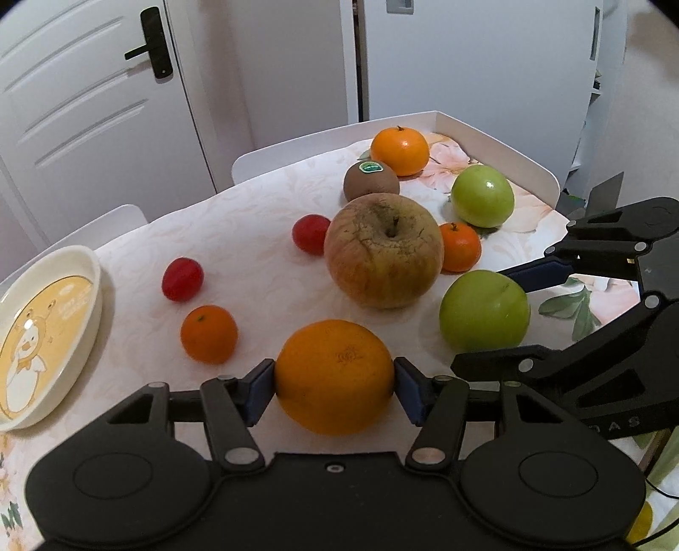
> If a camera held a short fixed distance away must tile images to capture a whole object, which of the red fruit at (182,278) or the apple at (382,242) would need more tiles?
the apple
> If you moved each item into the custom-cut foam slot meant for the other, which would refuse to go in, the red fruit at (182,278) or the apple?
the apple
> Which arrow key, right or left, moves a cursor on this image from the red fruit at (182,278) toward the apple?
right
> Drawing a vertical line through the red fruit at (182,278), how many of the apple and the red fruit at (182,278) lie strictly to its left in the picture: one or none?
none
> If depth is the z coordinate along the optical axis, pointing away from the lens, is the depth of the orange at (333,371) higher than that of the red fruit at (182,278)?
no
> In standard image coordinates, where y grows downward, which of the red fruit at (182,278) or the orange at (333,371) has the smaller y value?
the red fruit
